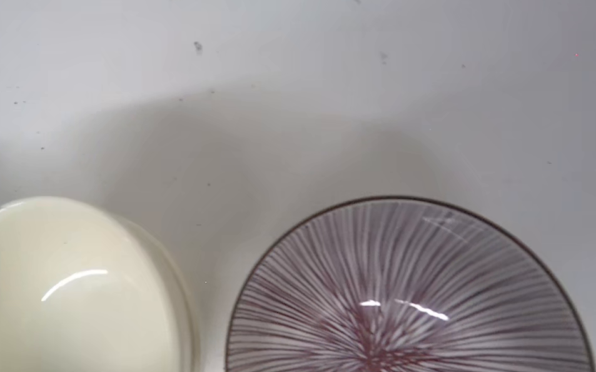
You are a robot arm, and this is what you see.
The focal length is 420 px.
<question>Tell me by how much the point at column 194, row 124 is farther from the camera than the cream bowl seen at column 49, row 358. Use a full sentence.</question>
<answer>The point at column 194, row 124 is more remote from the camera than the cream bowl seen at column 49, row 358 by 0.074 m.</answer>
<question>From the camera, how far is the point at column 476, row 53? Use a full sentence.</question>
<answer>The scene depth at the point at column 476, row 53 is 0.257 m.</answer>
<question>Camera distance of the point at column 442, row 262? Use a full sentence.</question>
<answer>The point at column 442, row 262 appears at a camera distance of 0.181 m.</answer>
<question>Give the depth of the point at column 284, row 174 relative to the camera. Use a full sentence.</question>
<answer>From the viewpoint of this photo, the point at column 284, row 174 is 0.241 m away.</answer>
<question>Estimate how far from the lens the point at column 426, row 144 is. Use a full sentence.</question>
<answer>Looking through the camera, the point at column 426, row 144 is about 0.245 m away.</answer>
